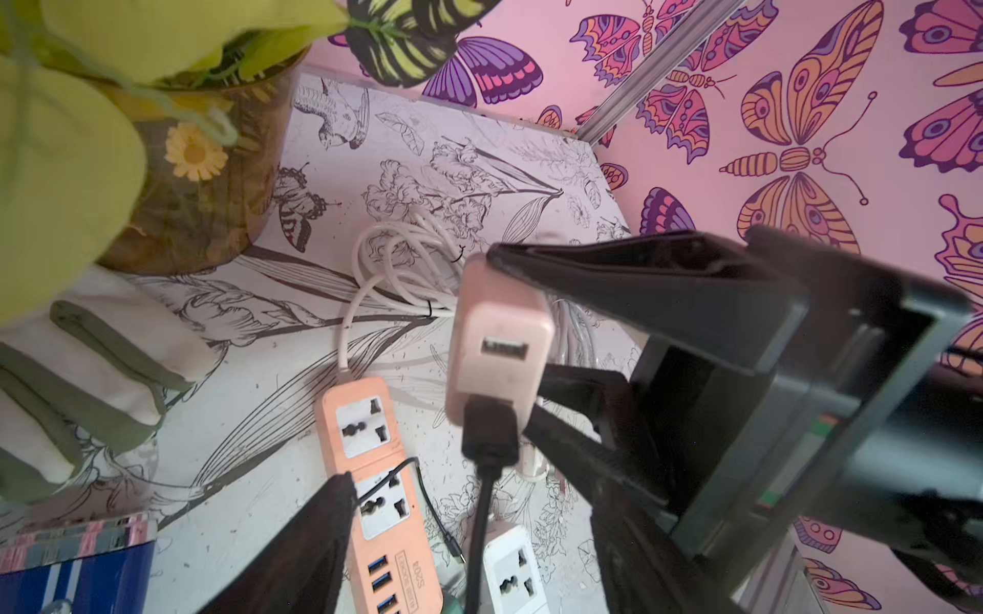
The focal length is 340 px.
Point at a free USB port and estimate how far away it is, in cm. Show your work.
Location: (496, 346)
Endpoints: (481, 343), (527, 352)
Apparent size = √((527 - 481)² + (352 - 343)²) = 47 px
True size ≈ 1.3 cm
Distance from the camera = focal length × true size / apparent size = 340 × 1.3 / 47 = 9.4 cm
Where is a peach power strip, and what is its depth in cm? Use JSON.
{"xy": [390, 559], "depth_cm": 22.6}
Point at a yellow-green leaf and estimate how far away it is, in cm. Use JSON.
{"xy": [73, 158], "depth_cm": 9.0}
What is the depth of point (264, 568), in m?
0.064
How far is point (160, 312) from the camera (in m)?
0.226
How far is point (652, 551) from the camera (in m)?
0.073
